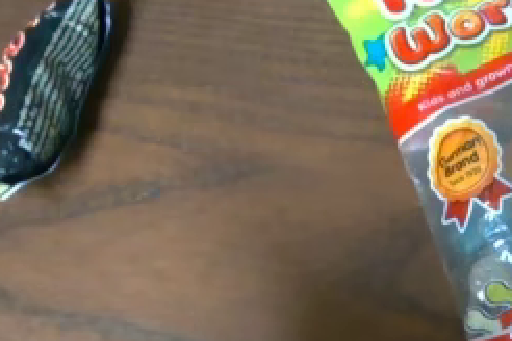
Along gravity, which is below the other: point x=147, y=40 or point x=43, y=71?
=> point x=147, y=40
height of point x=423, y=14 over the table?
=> 0.028 metres
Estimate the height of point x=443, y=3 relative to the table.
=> 0.028 metres
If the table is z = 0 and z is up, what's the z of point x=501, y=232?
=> 0.025 metres
